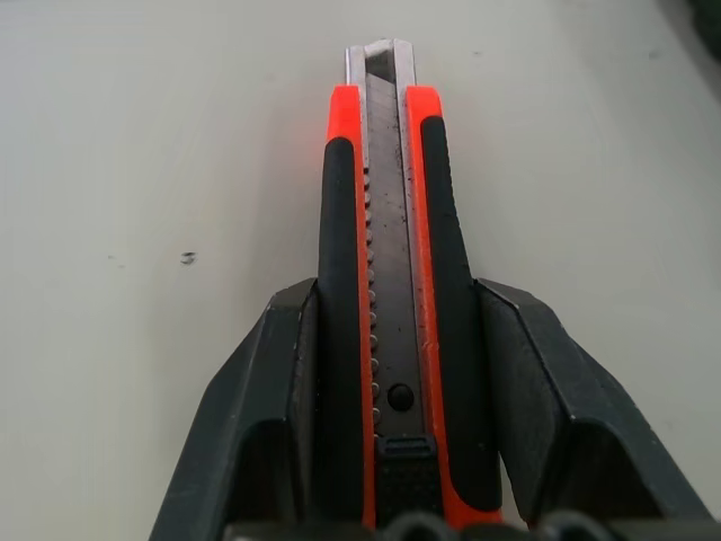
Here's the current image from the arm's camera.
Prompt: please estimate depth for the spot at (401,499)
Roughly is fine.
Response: About 74 mm.

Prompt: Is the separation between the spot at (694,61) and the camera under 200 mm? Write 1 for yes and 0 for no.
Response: 1

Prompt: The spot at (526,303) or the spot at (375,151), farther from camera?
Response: The spot at (375,151).

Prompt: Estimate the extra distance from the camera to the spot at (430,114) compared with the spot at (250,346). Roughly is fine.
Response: About 31 mm.

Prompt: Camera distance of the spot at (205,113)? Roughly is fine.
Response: About 114 mm.

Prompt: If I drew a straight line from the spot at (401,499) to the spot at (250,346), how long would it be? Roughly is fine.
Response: About 36 mm.

